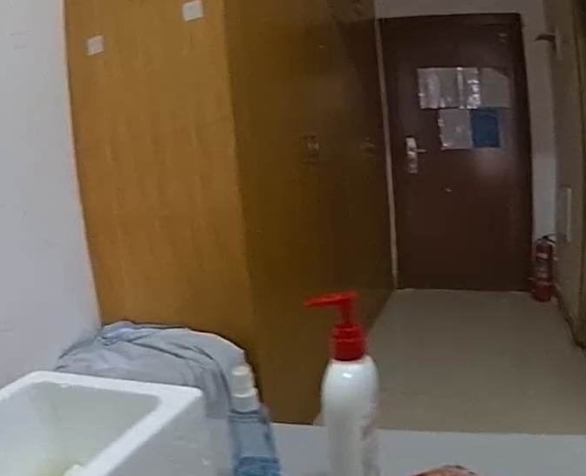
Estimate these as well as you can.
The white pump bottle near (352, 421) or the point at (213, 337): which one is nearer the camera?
Going with the white pump bottle near (352, 421).

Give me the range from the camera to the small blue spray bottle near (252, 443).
The small blue spray bottle near (252, 443) sits about 0.47 m away.

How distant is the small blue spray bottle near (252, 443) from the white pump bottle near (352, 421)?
I get 0.12 m.

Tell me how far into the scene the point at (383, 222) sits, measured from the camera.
I'd estimate 3.66 m.

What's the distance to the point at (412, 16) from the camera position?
Close to 3.64 m.

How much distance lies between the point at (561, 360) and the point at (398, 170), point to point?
roughly 1.89 m

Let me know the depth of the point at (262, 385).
Estimated at 1.62 m.

